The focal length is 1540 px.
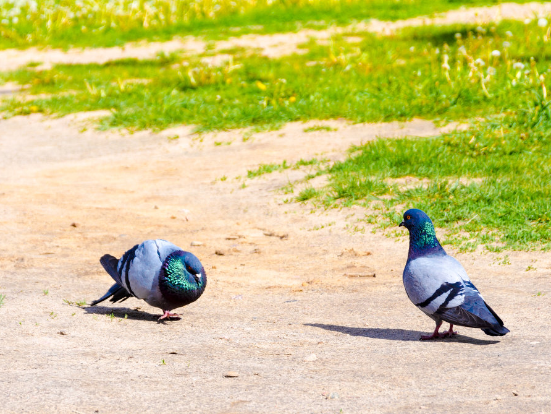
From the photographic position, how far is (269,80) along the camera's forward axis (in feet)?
78.1

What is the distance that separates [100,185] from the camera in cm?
1703

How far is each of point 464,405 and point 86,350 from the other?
258 cm

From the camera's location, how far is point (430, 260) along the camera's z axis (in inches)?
359

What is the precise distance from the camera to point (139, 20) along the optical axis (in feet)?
109

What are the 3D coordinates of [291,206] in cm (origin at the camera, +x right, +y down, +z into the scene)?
(16, -1, 1548)

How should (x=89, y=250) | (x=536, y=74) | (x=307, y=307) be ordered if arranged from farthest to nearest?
(x=536, y=74) → (x=89, y=250) → (x=307, y=307)

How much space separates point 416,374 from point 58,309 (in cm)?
309

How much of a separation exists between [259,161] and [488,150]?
282cm

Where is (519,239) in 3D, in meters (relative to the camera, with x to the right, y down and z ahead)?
(2.06, 0.27, 12.96)

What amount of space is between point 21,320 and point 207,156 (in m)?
9.28

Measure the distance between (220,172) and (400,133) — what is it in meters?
2.53

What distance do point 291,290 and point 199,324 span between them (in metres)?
1.56

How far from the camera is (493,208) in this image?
14.1 metres

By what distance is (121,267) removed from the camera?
32.7 feet

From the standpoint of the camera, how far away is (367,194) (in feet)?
50.6

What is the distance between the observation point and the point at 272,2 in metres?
34.0

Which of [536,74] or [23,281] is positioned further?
[536,74]

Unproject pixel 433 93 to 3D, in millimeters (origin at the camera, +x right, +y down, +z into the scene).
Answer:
(2124, -1530, 20653)

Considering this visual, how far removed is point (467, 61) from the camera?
74.8 feet

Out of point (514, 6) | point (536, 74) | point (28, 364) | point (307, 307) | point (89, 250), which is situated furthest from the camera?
point (514, 6)

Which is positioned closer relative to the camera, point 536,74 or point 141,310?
point 141,310

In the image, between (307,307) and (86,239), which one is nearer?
(307,307)
